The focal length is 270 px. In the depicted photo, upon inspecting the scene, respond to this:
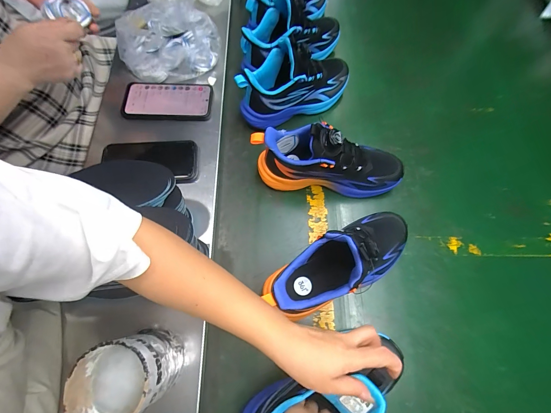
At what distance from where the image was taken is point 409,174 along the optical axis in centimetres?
52.2

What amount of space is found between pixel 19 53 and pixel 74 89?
206 millimetres

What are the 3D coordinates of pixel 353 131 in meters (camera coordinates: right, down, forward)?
(0.159, -0.152, 0.557)

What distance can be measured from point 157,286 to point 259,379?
0.829 ft

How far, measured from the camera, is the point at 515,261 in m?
0.471

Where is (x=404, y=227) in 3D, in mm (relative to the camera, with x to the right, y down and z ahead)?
(204, 34, 431)

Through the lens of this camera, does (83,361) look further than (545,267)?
No

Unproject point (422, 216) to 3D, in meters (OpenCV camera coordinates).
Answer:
(0.265, 0.018, 0.492)

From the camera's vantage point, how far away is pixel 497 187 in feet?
1.730

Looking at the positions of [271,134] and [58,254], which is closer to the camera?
[58,254]

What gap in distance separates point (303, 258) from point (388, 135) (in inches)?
13.62

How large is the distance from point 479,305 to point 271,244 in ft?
1.152

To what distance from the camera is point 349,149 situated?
1.434 ft

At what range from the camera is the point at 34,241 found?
187 mm

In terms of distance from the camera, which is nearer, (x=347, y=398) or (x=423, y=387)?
(x=347, y=398)

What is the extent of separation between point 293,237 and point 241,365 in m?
0.212

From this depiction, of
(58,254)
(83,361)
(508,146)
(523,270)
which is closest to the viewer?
(58,254)

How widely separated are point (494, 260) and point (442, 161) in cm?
19.8

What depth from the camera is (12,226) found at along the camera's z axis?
0.177 metres

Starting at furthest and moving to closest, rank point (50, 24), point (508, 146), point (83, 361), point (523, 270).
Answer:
point (508, 146) → point (523, 270) → point (50, 24) → point (83, 361)

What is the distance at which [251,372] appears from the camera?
0.405m

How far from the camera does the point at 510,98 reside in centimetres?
62.6

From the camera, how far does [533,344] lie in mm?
425
